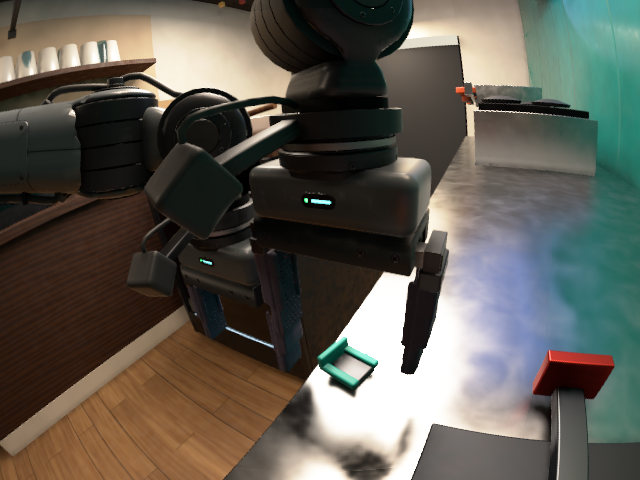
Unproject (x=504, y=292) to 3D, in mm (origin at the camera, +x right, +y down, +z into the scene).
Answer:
(223, 63, 305)

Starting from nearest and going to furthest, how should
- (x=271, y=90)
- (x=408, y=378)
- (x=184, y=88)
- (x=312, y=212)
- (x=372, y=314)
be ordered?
(x=312, y=212) < (x=408, y=378) < (x=372, y=314) < (x=184, y=88) < (x=271, y=90)

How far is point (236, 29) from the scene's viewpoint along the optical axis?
9.350 feet

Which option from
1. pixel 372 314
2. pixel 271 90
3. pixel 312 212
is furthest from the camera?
pixel 271 90

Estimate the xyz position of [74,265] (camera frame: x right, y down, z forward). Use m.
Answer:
(-1.302, 0.135, 1.184)

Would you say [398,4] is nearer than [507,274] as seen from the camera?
Yes

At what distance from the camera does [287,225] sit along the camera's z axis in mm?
162

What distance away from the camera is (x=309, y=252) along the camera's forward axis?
16.2cm

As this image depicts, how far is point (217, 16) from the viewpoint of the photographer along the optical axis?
2567 mm

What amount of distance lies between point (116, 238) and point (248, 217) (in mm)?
1616

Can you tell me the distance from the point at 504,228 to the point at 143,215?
1.77 metres

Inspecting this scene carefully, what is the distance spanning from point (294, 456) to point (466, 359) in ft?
0.55

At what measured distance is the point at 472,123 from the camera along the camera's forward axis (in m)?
3.00

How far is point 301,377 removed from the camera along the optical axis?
130.0 centimetres

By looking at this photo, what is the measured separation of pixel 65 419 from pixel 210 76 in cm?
328.4

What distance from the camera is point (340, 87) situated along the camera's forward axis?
0.11m

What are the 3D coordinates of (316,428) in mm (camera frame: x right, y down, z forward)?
(-3, 143, 193)

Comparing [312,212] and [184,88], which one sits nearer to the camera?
[312,212]

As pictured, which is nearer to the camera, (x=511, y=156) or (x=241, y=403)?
(x=511, y=156)

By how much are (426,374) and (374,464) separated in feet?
0.31

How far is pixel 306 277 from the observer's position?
44.65 inches

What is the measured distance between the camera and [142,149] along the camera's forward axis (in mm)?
182

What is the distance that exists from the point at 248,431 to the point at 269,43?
137.7 centimetres
